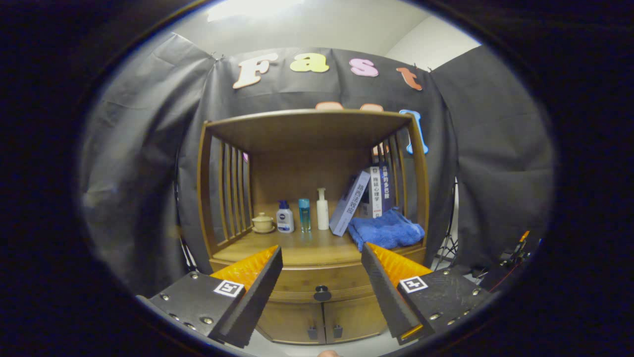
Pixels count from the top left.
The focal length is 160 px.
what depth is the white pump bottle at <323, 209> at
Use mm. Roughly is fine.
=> 609 millimetres
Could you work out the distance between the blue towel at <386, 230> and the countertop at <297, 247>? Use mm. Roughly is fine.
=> 243 millimetres
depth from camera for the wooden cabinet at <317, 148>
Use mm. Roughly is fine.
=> 649 millimetres
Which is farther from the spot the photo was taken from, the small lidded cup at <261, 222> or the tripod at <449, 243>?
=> the tripod
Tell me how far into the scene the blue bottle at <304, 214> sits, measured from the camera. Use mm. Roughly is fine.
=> 587 millimetres
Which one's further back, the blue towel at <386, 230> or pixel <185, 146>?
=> pixel <185, 146>
